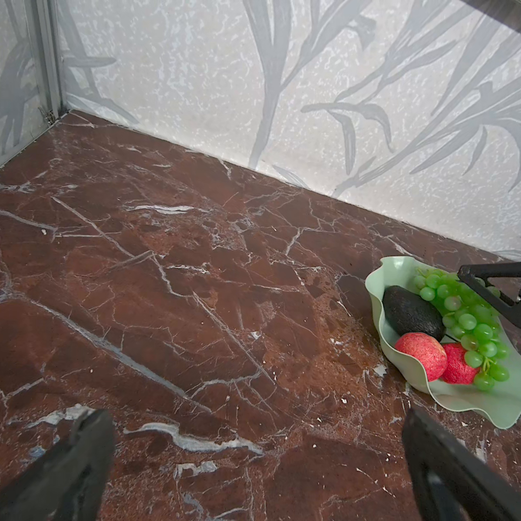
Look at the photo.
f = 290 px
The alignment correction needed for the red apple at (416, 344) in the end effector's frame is 20.3cm right and 16.5cm down.
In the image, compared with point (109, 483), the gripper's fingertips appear higher.
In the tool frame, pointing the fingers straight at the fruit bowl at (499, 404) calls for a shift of 28.5cm right and 20.4cm down.
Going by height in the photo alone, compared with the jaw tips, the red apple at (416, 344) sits higher.
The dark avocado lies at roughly 40.2cm from the camera.
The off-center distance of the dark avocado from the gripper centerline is 21.9cm right.
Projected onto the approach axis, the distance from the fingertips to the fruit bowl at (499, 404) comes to 16.7cm.
